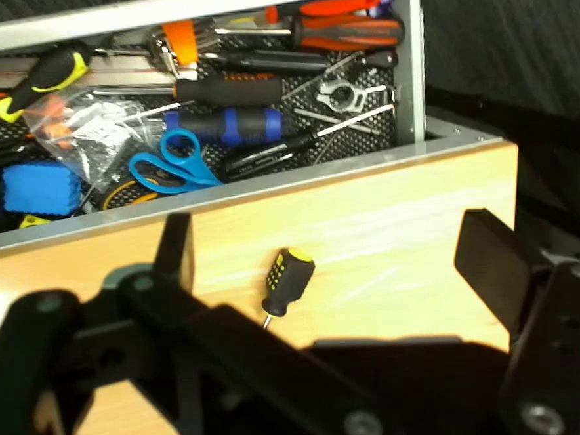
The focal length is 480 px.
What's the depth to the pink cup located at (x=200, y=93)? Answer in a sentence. I can't spot any pink cup.
